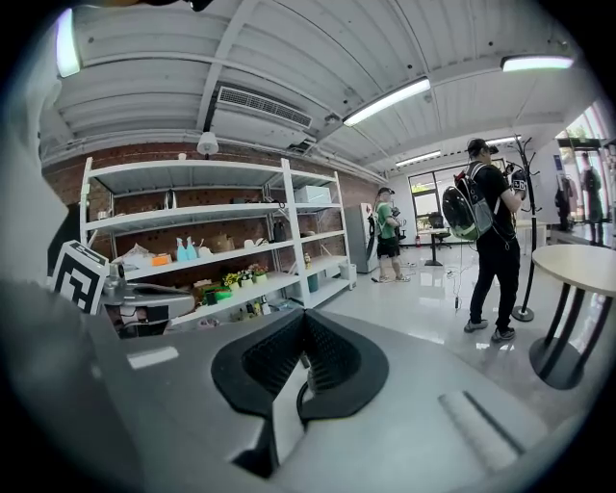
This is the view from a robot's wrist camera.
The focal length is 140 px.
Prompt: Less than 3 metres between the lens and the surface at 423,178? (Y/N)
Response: N

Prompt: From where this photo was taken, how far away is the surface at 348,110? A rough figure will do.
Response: about 1.7 metres

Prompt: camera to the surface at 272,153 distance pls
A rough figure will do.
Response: about 2.2 metres

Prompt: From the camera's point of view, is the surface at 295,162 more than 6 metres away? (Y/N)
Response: N

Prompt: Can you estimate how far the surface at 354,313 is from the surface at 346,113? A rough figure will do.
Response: about 2.9 metres

